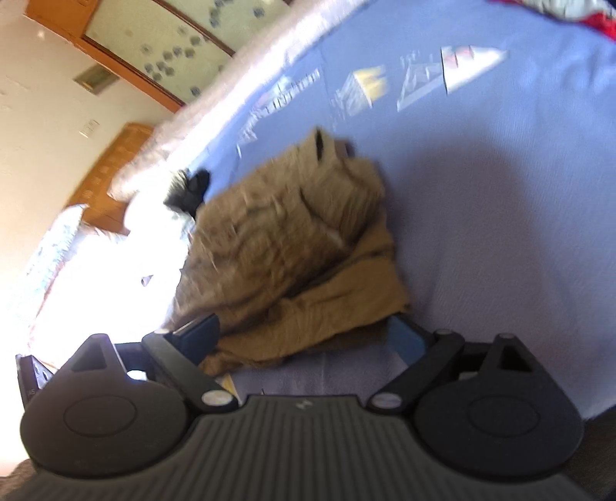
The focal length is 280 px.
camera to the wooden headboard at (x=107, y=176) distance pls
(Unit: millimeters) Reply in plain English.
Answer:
1459 mm or so.
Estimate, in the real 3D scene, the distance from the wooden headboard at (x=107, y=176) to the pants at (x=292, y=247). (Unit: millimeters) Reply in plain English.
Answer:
Estimated: 1786 mm.
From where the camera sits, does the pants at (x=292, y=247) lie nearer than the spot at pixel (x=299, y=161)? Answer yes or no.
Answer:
yes
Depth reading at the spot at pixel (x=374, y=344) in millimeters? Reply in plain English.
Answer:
Looks like 185 mm.
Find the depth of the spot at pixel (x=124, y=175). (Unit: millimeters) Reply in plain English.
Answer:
Depth: 1371 mm.
